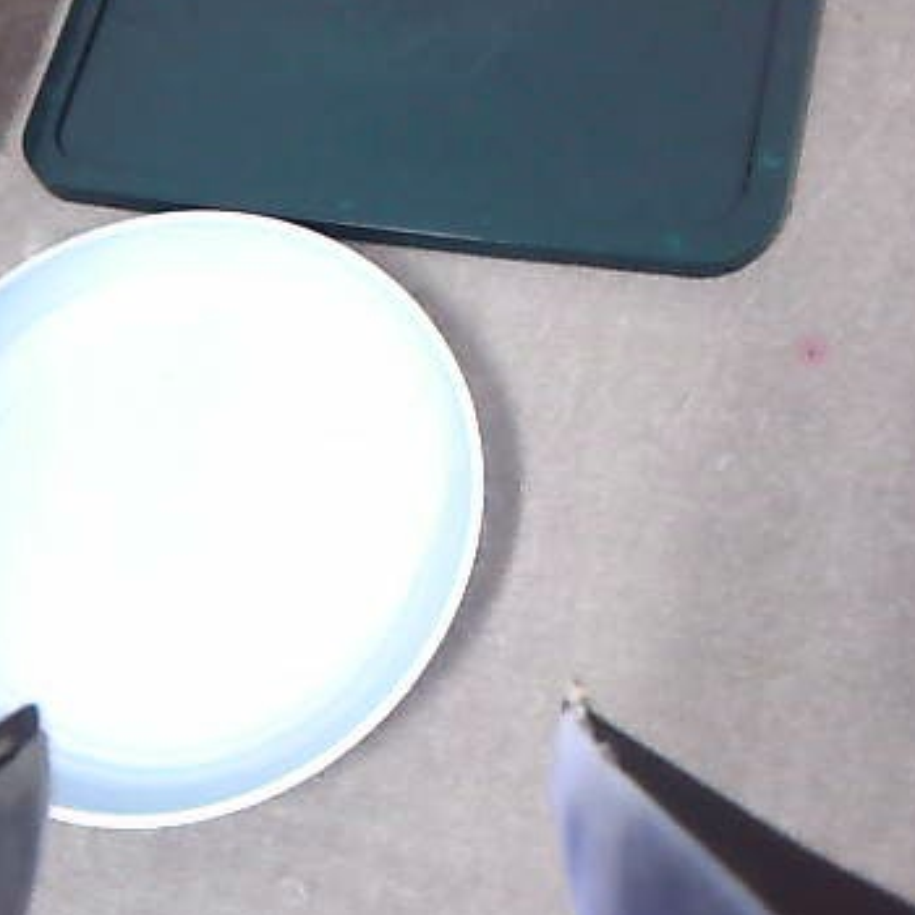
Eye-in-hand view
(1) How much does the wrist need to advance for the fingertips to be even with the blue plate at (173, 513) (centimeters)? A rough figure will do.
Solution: 24
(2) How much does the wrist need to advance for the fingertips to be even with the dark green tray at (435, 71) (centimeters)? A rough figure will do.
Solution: 33
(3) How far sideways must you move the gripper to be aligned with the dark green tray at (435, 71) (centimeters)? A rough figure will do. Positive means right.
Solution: 5
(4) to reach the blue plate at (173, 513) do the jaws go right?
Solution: Nope.
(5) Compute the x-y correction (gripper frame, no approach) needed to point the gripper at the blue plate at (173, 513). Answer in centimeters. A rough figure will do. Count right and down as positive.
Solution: (-4, 7)
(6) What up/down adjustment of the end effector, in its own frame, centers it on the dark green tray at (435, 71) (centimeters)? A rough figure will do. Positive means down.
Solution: -7
